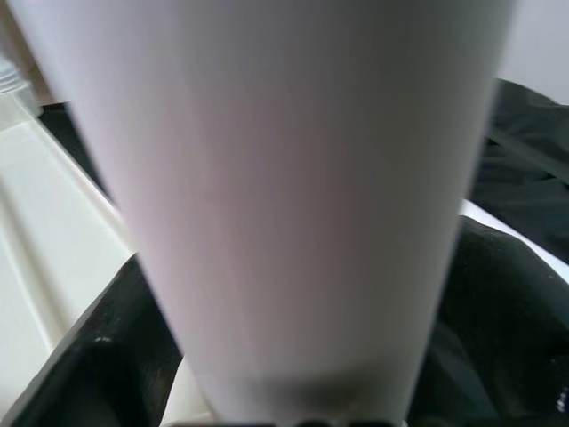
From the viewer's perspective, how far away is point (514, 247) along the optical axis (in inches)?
2.64

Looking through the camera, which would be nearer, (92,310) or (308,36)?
(308,36)

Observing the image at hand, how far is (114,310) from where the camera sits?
0.062 m

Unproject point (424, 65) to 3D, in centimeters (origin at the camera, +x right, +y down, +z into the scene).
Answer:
(1.8, -1.8, 4.6)

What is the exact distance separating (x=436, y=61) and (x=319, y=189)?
2.3cm

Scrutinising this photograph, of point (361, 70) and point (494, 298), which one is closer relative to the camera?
point (361, 70)

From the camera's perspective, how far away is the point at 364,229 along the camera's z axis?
0.053m

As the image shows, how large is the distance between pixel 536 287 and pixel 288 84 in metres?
0.054

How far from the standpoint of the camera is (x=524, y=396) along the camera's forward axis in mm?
61

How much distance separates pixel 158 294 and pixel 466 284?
6.0cm

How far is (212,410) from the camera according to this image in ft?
0.246

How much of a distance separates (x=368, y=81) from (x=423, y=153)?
18 millimetres

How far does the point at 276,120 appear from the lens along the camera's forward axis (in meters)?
0.043

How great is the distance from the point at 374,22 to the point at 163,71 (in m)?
0.026

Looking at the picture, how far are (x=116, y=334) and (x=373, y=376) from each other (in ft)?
0.149

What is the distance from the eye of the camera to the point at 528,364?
0.060 m

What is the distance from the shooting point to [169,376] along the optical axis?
0.232 feet

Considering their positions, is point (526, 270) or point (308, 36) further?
point (526, 270)

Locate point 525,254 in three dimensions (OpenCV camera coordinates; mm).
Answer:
(44, 9, 66)

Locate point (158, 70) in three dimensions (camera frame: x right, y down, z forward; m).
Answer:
(-0.016, -0.017, 0.045)

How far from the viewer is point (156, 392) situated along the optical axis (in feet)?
0.218
